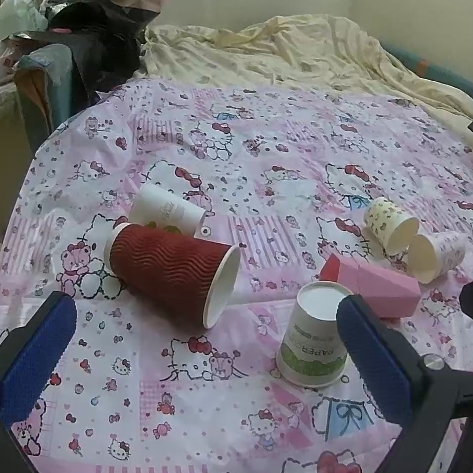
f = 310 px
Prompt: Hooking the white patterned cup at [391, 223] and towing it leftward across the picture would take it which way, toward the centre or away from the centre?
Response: Toward the centre

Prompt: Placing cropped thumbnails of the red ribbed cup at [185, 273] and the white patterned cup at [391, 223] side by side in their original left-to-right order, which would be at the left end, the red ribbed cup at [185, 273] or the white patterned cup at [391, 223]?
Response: The red ribbed cup

